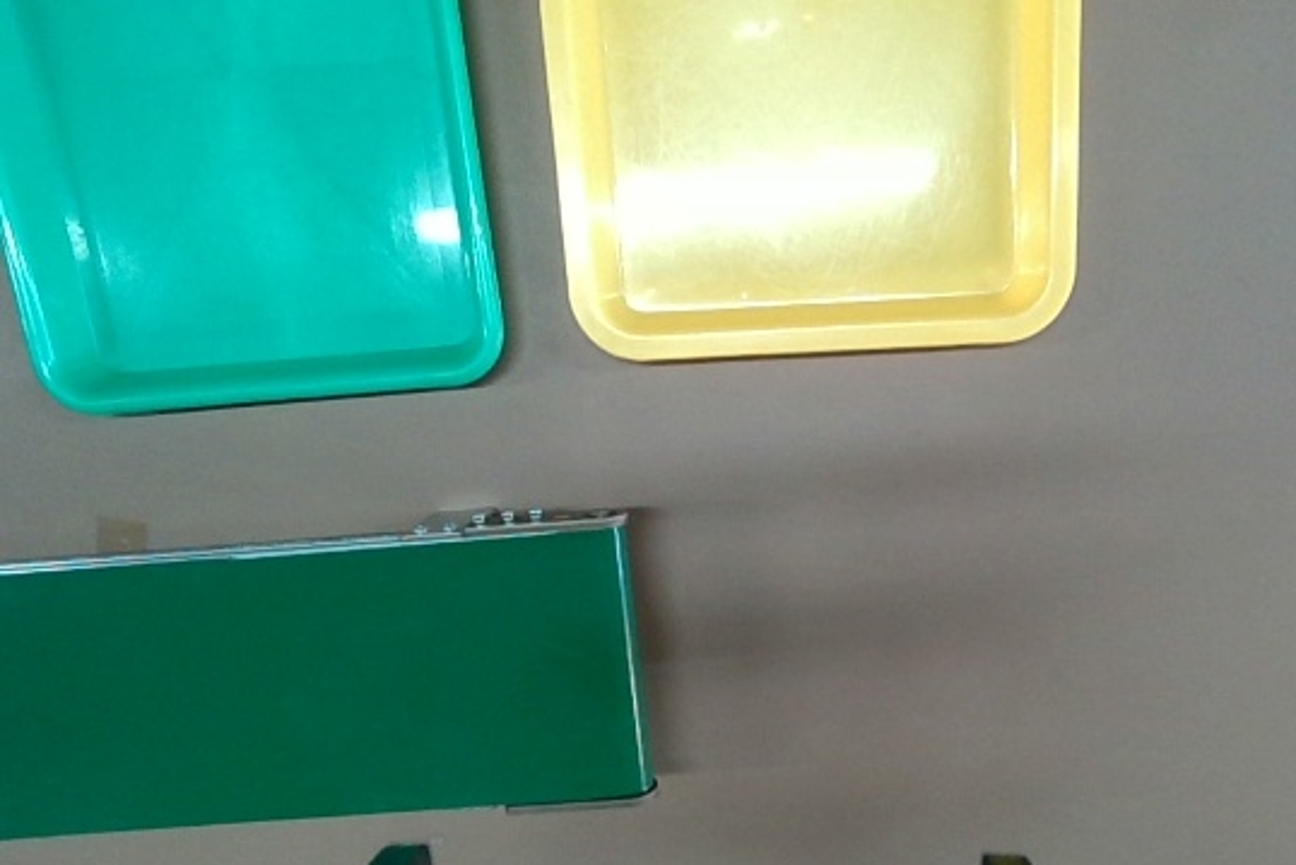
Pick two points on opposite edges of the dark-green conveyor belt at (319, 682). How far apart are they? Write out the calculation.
Physical span ~ 15.1 cm
Edge pixels: (310, 542), (328, 814)
Apparent span = sqrt((328 - 310)**2 + (814 - 542)**2) = 273 px
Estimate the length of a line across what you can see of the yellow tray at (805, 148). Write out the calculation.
Physical span ~ 26.5 cm
Edge pixels: (557, 157), (1077, 157)
Apparent span = 1077 - 557 = 520 px
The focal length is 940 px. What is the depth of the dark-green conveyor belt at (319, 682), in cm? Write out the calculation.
Depth = focal length * physical span / apparent span = 940 * 15.1 / 273 = 52.0 cm
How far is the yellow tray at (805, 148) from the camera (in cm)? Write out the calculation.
Depth = focal length * physical span / apparent span = 940 * 26.5 / 520 = 47.9 cm
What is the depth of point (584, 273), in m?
0.486
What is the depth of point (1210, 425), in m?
0.533
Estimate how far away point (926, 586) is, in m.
0.553
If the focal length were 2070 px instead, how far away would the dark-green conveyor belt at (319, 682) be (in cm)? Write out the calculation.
Depth = focal length * physical span / apparent span = 2070 * 15.1 / 273 = 114.5 cm
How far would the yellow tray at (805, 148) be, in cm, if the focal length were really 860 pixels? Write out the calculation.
Depth = focal length * physical span / apparent span = 860 * 26.5 / 520 = 43.8 cm
